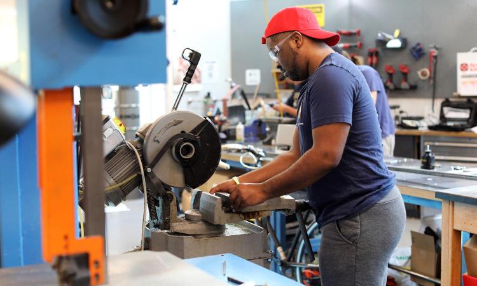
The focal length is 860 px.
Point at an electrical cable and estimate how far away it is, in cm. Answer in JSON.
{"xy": [145, 193], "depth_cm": 293.8}
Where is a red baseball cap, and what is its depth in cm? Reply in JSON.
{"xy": [299, 25], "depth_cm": 311.8}
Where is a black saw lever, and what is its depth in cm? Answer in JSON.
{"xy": [189, 73], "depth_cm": 320.8}
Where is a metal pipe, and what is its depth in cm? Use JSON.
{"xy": [414, 274], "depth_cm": 449.0}
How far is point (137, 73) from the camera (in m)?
2.092
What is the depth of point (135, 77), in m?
2.092
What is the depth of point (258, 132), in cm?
659.9
